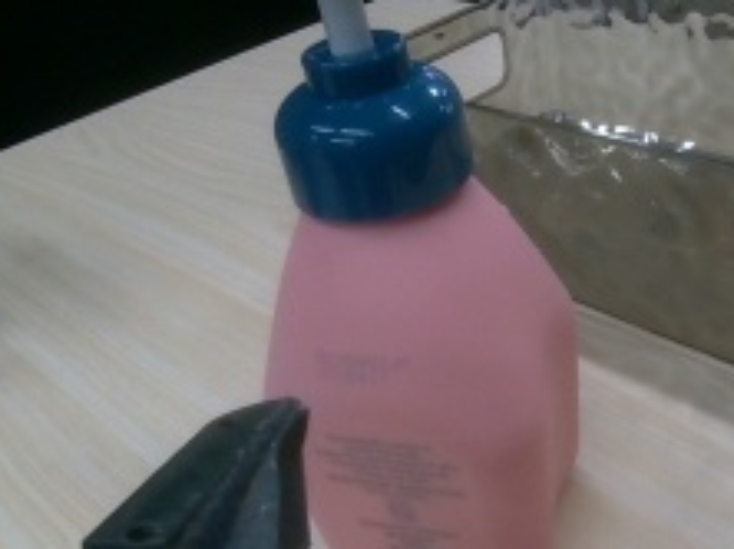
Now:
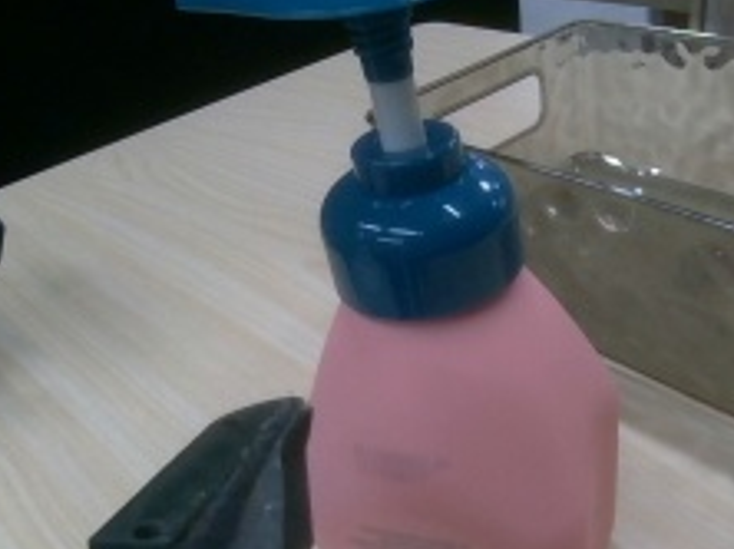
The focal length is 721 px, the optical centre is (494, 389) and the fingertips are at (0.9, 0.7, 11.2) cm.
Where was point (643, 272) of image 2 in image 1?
[605, 215]
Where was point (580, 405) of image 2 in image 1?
[533, 313]
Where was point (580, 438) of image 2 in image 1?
[534, 343]
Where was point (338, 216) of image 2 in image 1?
[292, 123]
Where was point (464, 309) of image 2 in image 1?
[415, 211]
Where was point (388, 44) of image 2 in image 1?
out of view
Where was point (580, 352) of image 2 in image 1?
[533, 262]
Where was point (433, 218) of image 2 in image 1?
[382, 118]
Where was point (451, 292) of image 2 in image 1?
[401, 193]
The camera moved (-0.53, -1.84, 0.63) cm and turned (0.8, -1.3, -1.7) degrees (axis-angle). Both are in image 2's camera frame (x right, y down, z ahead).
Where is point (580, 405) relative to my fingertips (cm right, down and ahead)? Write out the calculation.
In image 1: (533, 313)
Lens distortion: small
With the camera's turn undone = (533, 313) rotated by (-0.8, 1.3, 1.7) degrees = (551, 324)
Shift in y = 324 − 405 = -81 px
Pixels from centre = 324 − 389 = -65 px
Depth = (focal length × move down − pixels from centre × move ahead) / shift = (721 × (-1.84) − (-65) × 0.63) / (-81) = (-1326.64 − (-40.95)) / (-81) = -1285.69 / (-81) = 15.9 cm
Right of the camera = (x − centre x) × depth / focal length = (580 − 494) × 15.9 / 721 = 1.9 cm
Down from the camera = (y − centre y) × depth / focal length = (405 − 389) × 15.9 / 721 = 0.4 cm
Offset = (right, down, depth) − fingertips = (1.9, 0.4, 15.9) − (0.9, 0.7, 11.2) = (1.0, -0.3, 4.7) cm
Is that point where the fingertips would close? no
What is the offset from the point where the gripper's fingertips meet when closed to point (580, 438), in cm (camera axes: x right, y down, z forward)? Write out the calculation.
In image 1: (534, 343)
Lens distortion: small
With the camera's turn undone = (534, 343) rotated by (-0.8, 1.3, 1.7) degrees = (552, 354)
Shift in y = 354 − 438 = -84 px
Pixels from centre = 354 − 389 = -35 px
Depth = (focal length × move down − pixels from centre × move ahead) / shift = (721 × (-1.84) − (-35) × 0.63) / (-84) = (-1326.64 − (-22.05)) / (-84) = -1304.59 / (-84) = 15.5 cm
Right of the camera = (x − centre x) × depth / focal length = (580 − 494) × 15.5 / 721 = 1.8 cm
Down from the camera = (y − centre y) × depth / focal length = (438 − 389) × 15.5 / 721 = 1.1 cm
Offset = (right, down, depth) − fingertips = (1.8, 1.1, 15.5) − (0.9, 0.7, 11.2) = (0.9, 0.4, 4.3) cm
Is that point where the fingertips would close? no
